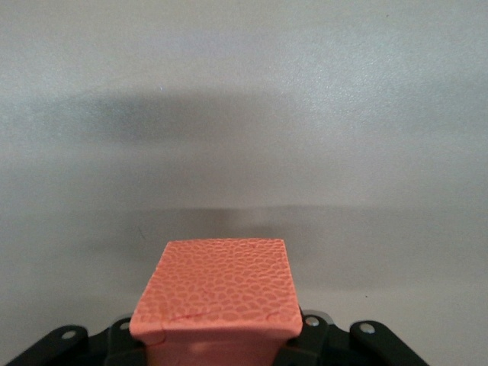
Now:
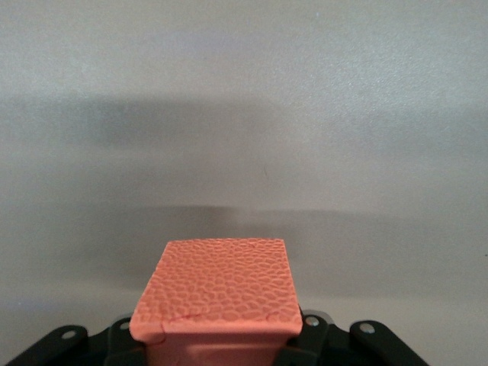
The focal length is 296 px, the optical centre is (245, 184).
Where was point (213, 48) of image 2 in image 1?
[70, 124]
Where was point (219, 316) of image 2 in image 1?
moved
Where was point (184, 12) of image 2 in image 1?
[38, 94]
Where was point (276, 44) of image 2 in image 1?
[128, 116]
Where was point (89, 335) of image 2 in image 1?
on the gripper
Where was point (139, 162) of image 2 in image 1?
[23, 230]
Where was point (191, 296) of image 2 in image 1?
moved
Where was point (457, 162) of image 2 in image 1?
[322, 212]
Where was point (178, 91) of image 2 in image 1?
[47, 165]
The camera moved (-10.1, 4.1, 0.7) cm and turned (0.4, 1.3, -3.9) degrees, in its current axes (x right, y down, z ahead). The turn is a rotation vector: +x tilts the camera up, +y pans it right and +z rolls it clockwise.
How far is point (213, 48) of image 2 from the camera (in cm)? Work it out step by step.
Same point in image 1: (70, 124)
Lens distortion: small
Without the rotation = (70, 124) rotated by (-0.4, -1.3, 3.9) degrees = (66, 113)
Shift in x = 66 - 213 = -147 px
Pixels from centre = 66 - 245 = -179 px
Depth = (focal length * move right - pixels from centre * move ahead) / shift = (296 * (-10.1) - (-179) * 0.7) / (-147) = (-2989.6 - (-125.3)) / (-147) = -2864.3 / (-147) = 19.5 cm
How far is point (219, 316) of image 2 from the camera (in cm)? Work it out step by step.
Same point in image 1: it moved, so can't triangulate
Depth ≈ 9.6 cm
